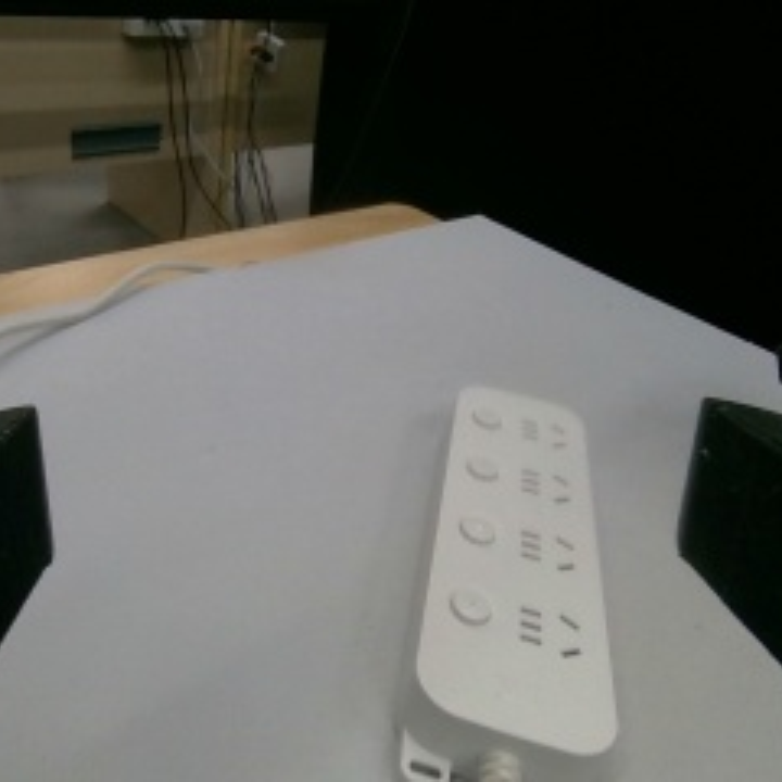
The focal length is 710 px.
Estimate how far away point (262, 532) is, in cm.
31.9
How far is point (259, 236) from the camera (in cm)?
63.0
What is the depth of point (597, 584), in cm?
27.6
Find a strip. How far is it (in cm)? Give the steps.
Location: (522, 571)
Edge pixels: (429, 570), (599, 598)
Size in the image = √((599 − 429)² + (598 − 570)²) = 172 px
Actual size ≈ 6.6 cm
Distance = focal length × actual size ÷ size in the image = 710 × 6.6 ÷ 172 = 27.2 cm
